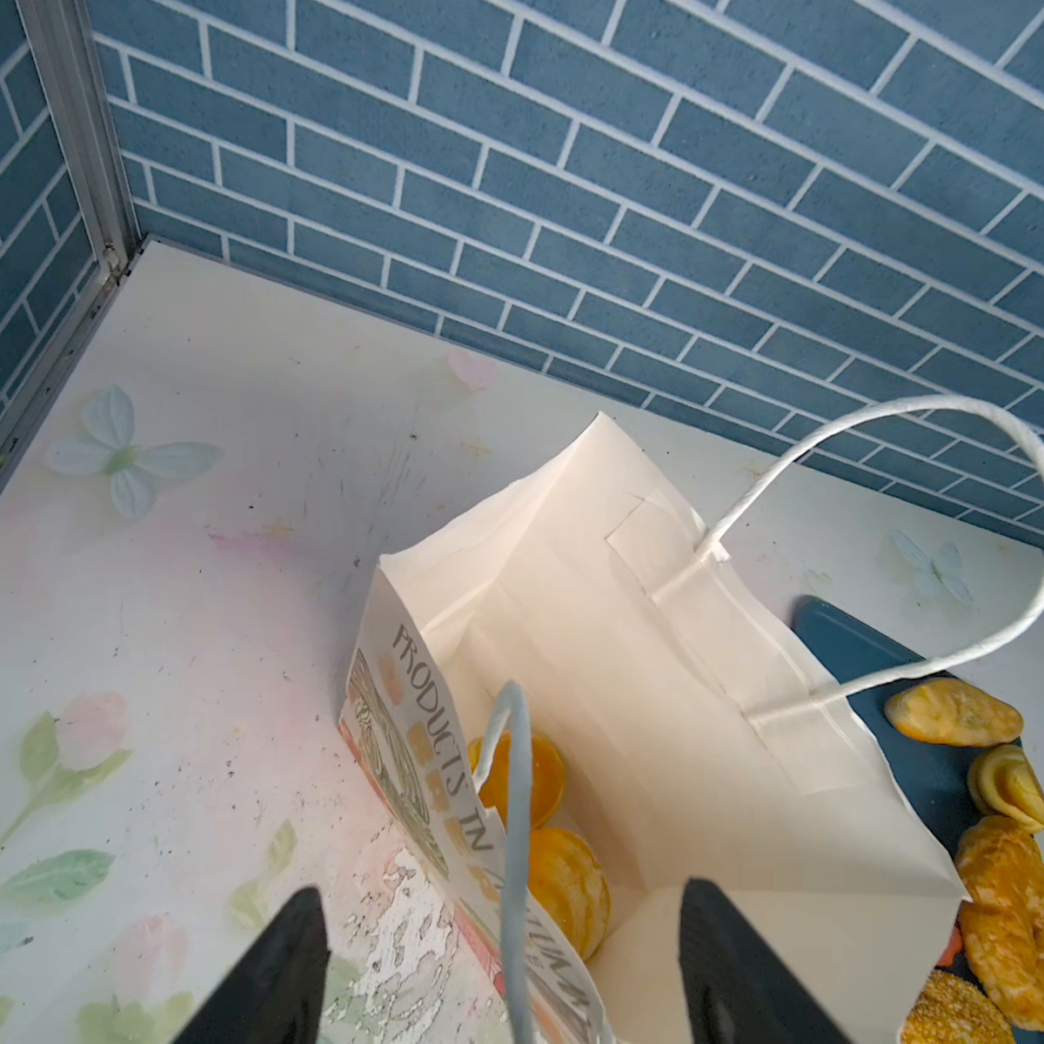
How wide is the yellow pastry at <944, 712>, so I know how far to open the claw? I'd say 5.9 cm.
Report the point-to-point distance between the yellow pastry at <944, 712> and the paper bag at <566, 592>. About 46.2 cm.
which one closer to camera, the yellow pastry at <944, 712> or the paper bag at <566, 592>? The paper bag is nearer.
